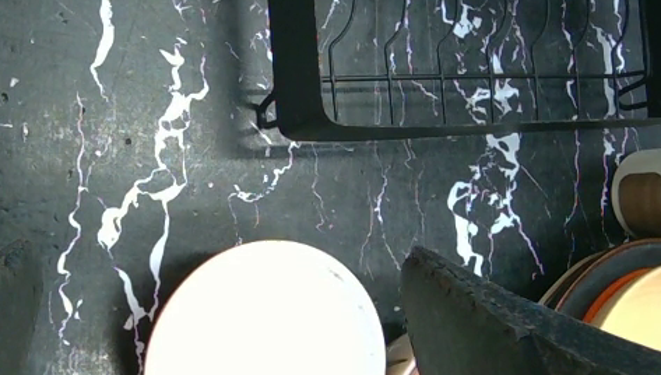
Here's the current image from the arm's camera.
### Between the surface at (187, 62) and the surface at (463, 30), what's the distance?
~186 millimetres

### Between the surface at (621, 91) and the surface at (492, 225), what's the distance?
~143 millimetres

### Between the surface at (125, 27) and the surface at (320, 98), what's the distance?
~115 millimetres

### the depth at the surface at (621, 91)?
~458 millimetres

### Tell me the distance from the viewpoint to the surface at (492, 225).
~409 millimetres

